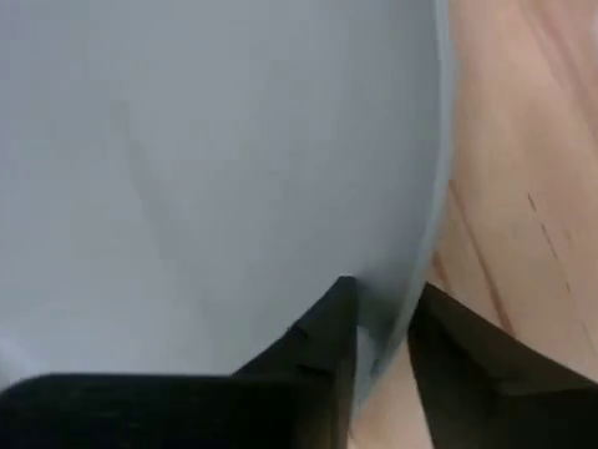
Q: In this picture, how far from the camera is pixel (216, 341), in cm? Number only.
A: 13.7
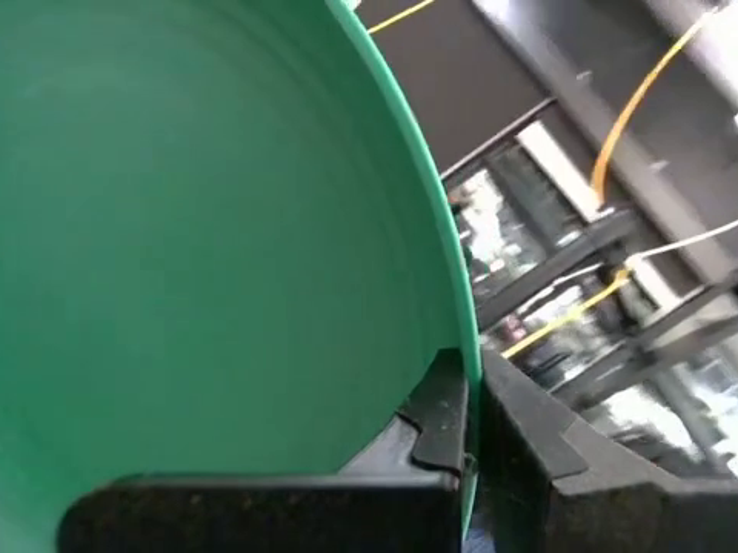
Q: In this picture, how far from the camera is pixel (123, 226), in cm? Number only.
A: 15.8
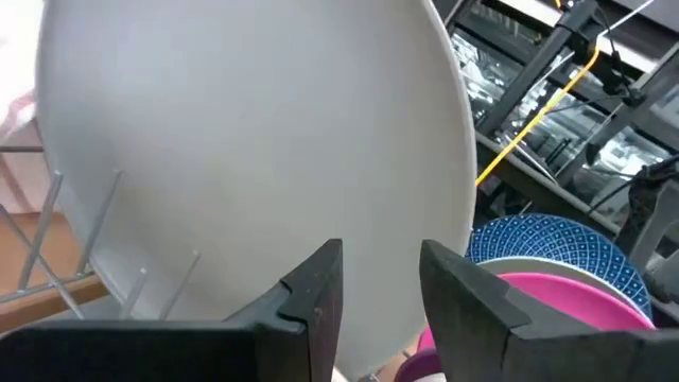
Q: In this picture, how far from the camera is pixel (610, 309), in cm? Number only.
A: 25.4
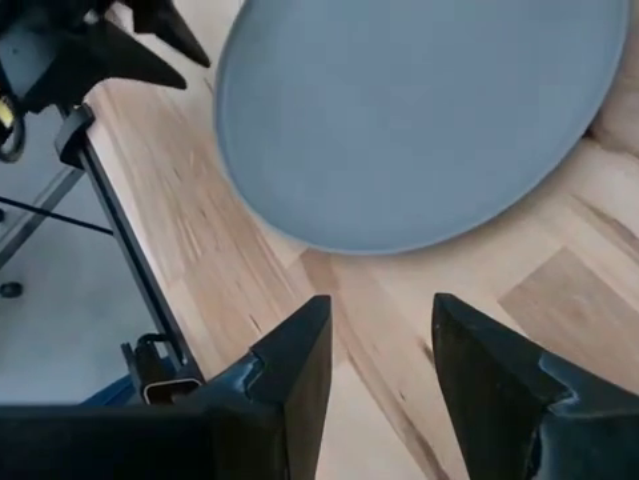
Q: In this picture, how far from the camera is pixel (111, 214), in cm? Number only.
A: 39.9
